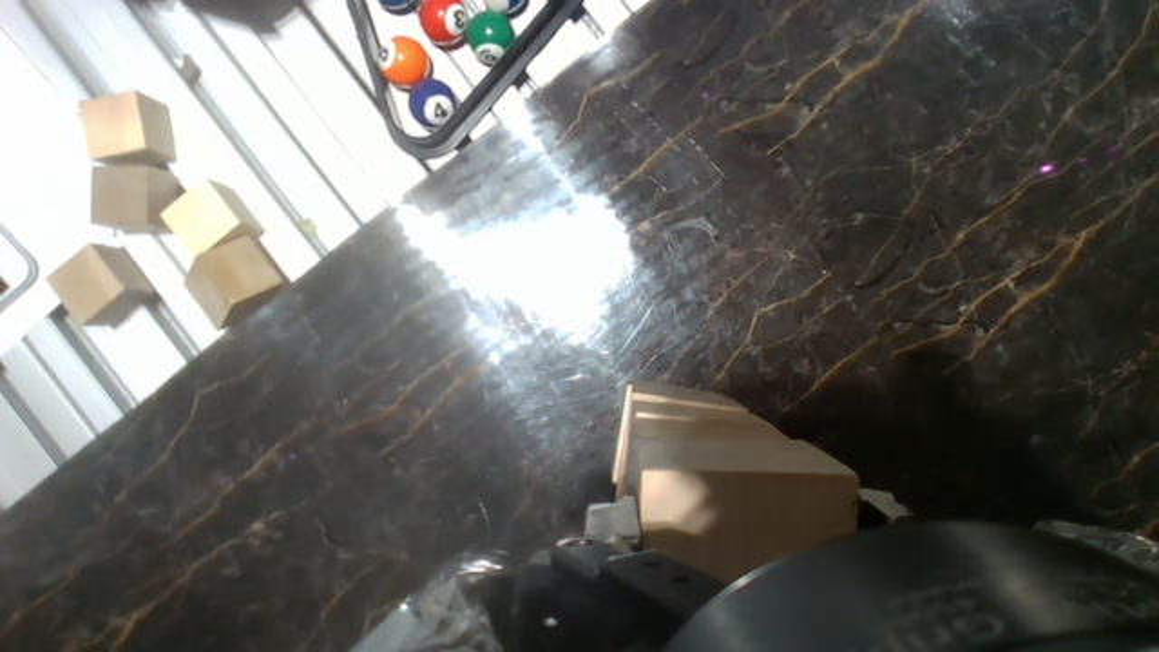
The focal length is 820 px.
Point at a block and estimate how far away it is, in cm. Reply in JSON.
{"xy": [127, 116], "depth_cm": 40.9}
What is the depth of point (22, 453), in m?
0.440
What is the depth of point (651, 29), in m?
0.433
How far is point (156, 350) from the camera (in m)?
0.441
